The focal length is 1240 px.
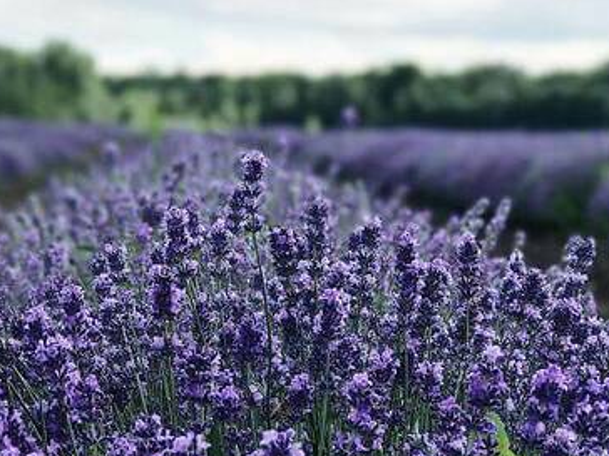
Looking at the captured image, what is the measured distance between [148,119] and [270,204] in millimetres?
8056

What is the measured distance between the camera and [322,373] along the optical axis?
2053 mm

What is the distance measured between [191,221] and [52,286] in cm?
32

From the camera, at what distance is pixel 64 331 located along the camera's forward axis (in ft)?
7.93

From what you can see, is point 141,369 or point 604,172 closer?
point 141,369

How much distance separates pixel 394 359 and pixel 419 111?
146 ft

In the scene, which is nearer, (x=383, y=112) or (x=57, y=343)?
(x=57, y=343)

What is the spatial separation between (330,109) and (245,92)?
9738mm

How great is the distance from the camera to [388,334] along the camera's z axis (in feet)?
7.66

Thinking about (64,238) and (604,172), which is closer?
(64,238)

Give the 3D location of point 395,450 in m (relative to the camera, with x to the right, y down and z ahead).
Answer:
(0.16, 0.40, 2.23)

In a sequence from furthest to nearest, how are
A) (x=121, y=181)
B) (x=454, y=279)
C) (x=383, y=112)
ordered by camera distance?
(x=383, y=112)
(x=121, y=181)
(x=454, y=279)

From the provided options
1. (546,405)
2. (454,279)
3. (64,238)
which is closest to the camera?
(546,405)

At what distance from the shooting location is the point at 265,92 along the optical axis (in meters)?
73.3

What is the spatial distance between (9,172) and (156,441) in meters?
19.6

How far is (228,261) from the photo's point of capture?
265cm

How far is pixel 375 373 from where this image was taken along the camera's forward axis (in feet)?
6.96

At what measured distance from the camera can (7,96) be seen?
64.6 metres

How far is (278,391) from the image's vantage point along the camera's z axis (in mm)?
2292

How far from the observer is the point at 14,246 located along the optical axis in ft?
15.3

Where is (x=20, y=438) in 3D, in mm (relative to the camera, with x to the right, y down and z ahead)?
(-424, 315, 1823)

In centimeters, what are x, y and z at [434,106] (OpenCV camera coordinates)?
(474, -448, 4572)

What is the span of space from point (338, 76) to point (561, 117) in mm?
30028
